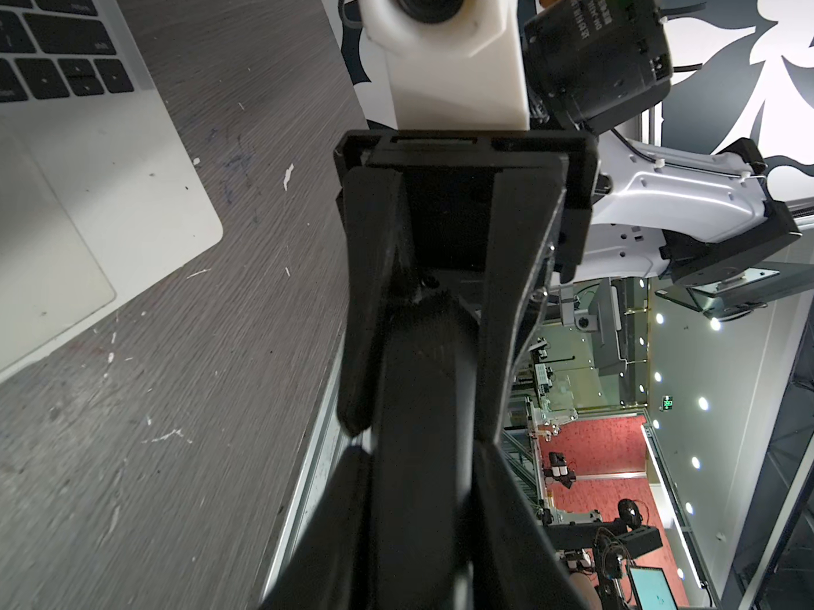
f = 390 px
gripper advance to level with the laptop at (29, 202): 97 millimetres
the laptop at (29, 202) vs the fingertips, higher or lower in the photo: Higher
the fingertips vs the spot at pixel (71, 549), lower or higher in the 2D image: Higher
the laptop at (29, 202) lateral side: Left
